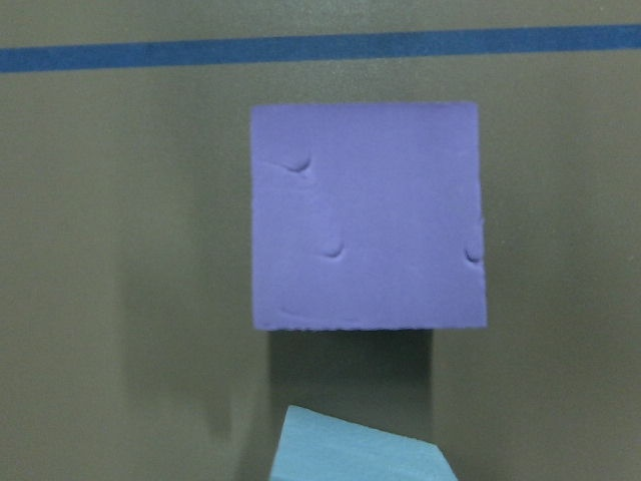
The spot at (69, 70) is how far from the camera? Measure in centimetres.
18.7
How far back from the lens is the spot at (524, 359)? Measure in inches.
7.1
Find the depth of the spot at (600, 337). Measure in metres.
0.179
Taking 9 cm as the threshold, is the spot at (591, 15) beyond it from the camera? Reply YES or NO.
YES.
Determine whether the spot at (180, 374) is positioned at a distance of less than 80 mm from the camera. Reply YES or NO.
NO.
